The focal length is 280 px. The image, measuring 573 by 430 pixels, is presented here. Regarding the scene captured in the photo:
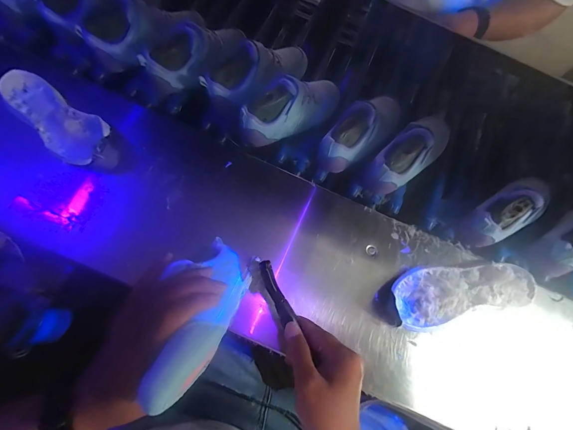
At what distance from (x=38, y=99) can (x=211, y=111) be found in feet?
0.79

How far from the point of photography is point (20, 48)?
50.1 cm

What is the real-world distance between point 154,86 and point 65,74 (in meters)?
0.14

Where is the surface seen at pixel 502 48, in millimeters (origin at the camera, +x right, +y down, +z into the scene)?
(584, -451, 770)

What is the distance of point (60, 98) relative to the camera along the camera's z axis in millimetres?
415

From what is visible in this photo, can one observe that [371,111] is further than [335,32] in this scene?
No

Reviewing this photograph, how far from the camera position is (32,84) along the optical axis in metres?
0.41

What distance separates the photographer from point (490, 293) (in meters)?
0.39

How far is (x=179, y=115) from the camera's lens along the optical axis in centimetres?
49.5

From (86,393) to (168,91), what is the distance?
440 mm

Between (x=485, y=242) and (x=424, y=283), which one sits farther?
(x=485, y=242)

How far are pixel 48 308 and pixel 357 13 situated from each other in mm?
777

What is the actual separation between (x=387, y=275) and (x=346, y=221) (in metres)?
0.10

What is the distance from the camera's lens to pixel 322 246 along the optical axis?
1.371ft

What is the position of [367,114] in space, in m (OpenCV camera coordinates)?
(0.123, -0.152, 0.430)

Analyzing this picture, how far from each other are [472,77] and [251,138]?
472 millimetres

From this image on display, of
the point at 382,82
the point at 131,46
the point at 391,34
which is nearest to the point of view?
the point at 131,46

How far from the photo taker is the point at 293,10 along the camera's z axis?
1.914 ft

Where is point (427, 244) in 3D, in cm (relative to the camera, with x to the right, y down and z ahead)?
(21.6, 4.6, 43.7)

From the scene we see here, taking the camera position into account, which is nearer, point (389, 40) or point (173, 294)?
point (173, 294)

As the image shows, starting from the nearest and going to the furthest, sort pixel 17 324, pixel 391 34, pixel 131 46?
pixel 17 324 → pixel 131 46 → pixel 391 34

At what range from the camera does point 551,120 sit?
1.957 ft

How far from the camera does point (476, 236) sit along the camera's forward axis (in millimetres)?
447
